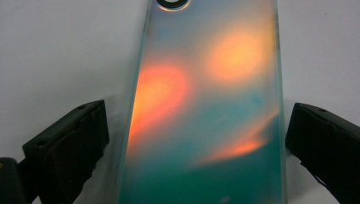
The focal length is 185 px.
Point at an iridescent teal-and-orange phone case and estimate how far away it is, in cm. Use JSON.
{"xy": [204, 111], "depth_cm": 8.6}
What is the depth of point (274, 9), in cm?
11.4
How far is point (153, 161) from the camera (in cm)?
8.2
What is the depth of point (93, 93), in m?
0.10
